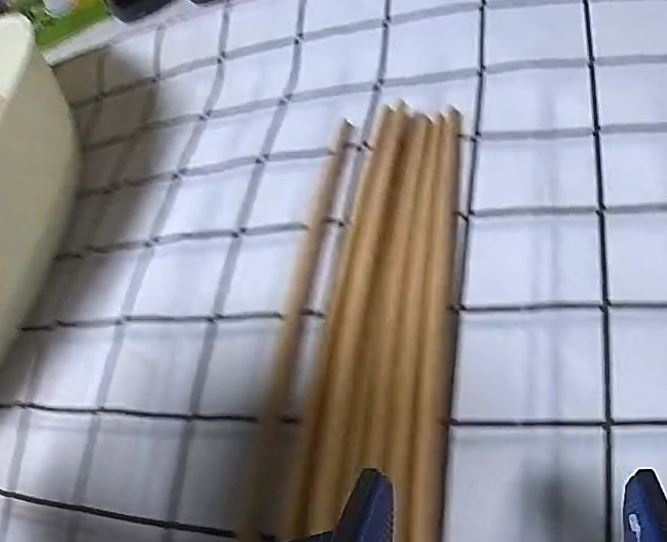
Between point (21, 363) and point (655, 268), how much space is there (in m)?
0.272

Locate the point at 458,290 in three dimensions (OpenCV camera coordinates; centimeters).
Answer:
(4.1, 0.6, 20.6)

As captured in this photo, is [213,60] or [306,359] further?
[213,60]

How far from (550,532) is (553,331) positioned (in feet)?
0.205

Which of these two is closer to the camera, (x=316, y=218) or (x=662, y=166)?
(x=662, y=166)

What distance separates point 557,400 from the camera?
0.567 ft

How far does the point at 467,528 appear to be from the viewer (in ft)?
0.534

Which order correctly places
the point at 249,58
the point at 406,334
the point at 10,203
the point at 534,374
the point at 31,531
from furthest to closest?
1. the point at 249,58
2. the point at 10,203
3. the point at 31,531
4. the point at 406,334
5. the point at 534,374

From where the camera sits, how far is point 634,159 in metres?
0.208

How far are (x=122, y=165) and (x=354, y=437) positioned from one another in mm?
211

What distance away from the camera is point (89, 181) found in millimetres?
329

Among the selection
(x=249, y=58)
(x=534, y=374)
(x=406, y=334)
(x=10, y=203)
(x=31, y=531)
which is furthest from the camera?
(x=249, y=58)

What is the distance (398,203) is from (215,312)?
0.080 meters

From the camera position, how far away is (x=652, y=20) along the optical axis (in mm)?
237

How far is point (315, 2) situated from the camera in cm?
31.2

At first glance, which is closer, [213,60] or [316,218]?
[316,218]

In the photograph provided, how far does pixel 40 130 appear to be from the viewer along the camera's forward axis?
0.277m

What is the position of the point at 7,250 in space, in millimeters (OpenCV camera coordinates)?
(-148, -13, 257)

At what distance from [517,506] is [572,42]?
193 millimetres

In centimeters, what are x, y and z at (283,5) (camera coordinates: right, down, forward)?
(-3.4, -14.1, 32.0)

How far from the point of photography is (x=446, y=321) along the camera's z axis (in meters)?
0.201

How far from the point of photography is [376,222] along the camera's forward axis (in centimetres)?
22.9

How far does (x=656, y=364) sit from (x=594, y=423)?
26 millimetres
